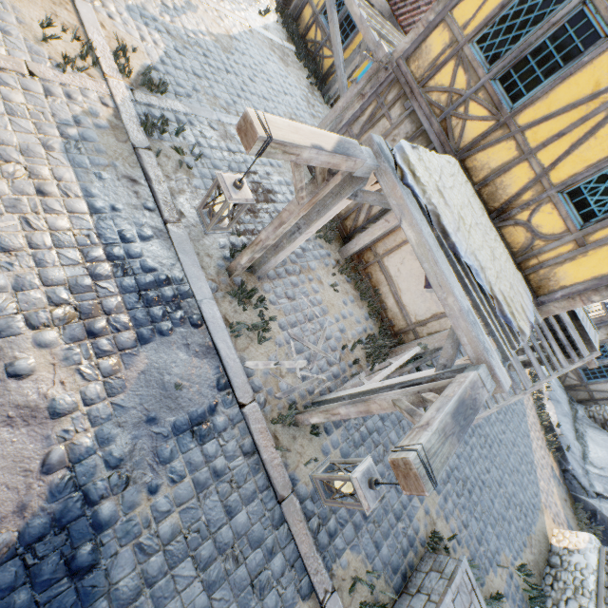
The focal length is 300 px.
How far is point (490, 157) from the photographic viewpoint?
541cm

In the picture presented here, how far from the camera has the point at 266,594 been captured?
3814 millimetres

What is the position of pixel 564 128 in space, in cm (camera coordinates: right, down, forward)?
(401, -270, 468)

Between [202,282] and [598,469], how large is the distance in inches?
615

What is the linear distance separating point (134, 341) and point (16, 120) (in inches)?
134

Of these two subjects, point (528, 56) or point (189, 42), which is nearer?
point (528, 56)

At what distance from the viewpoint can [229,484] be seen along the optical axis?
4027 millimetres

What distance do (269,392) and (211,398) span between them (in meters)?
0.97

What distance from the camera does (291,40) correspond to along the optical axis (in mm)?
10695

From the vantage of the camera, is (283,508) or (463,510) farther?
(463,510)

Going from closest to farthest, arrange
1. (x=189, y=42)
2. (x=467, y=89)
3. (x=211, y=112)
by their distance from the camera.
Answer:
(x=467, y=89) → (x=211, y=112) → (x=189, y=42)

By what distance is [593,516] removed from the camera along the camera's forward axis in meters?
10.6

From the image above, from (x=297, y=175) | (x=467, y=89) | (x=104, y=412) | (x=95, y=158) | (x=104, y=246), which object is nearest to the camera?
(x=297, y=175)

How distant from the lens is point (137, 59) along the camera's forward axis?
230 inches

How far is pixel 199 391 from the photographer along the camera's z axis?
4.23 m

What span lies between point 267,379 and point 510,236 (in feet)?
16.4

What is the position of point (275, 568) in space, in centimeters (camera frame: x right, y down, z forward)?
(-37, 347, 399)

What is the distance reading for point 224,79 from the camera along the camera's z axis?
24.2ft

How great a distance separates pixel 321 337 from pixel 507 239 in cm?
385

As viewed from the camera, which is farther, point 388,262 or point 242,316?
point 388,262

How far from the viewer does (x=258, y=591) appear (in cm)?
378

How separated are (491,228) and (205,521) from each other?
6059 mm

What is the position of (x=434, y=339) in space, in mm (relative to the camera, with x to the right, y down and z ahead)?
(2754, 751, 6410)
